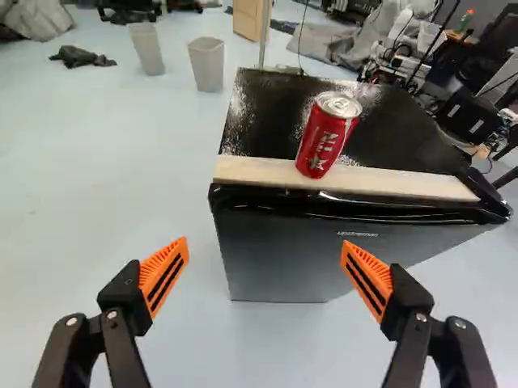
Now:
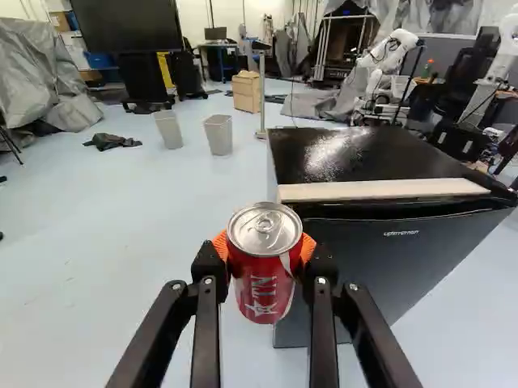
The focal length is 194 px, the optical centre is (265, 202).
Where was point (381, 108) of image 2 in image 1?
[400, 61]
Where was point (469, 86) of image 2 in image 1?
[501, 53]
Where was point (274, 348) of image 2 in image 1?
[232, 301]
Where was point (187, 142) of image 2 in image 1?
[169, 69]
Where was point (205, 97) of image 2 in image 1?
[200, 11]
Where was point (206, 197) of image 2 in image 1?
[185, 141]
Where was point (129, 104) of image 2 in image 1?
[106, 10]
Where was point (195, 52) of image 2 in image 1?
out of view
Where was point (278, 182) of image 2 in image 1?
[222, 150]
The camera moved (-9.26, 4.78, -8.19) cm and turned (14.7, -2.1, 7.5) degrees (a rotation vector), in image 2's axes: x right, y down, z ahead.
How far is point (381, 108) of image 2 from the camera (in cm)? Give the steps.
In image 1: (400, 61)
Lens distortion: small
With the camera's turn undone = (400, 61) rotated by (-14.7, 2.1, -7.5) degrees = (376, 110)
Disparity in x = 376 − 381 = -5 px, too small to triangulate
Depth ≈ 206.0 cm
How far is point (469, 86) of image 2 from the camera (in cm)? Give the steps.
In image 1: (501, 53)
Lens distortion: too large to triangulate
Depth ≈ 182.3 cm
